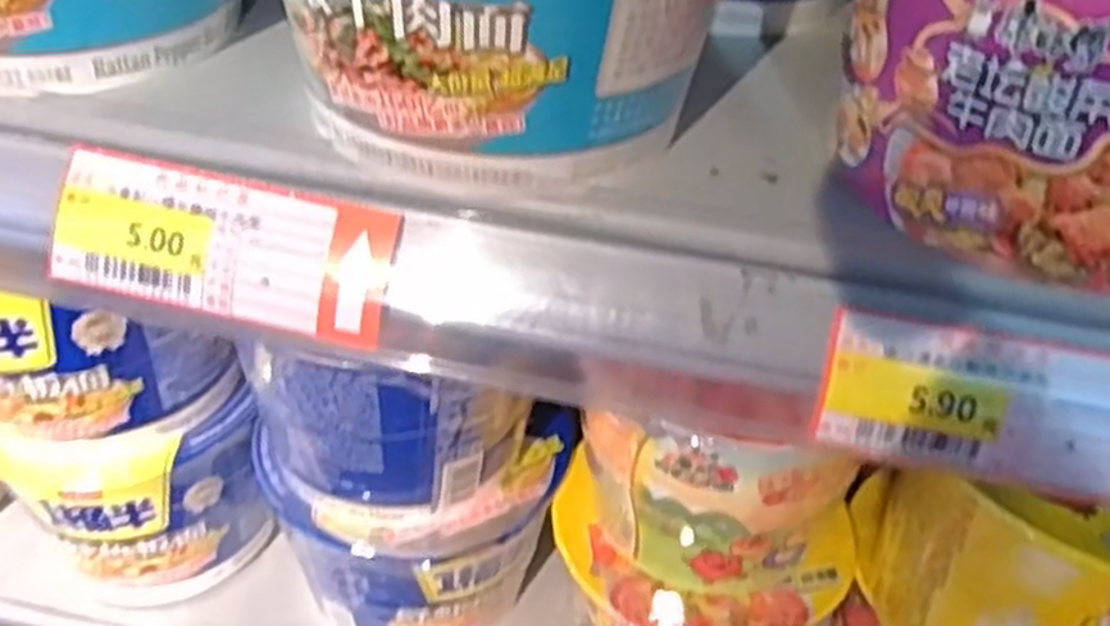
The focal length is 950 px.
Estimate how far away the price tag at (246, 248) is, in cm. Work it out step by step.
Endpoints: (55, 210), (389, 283)
Real size ≈ 9.3 cm
Size in the image = sqrt((389 - 55)^2 + (283 - 210)^2) = 342 px
Depth = focal length * real size / size in the image = 950 * 9.3 / 342 = 25.8 cm
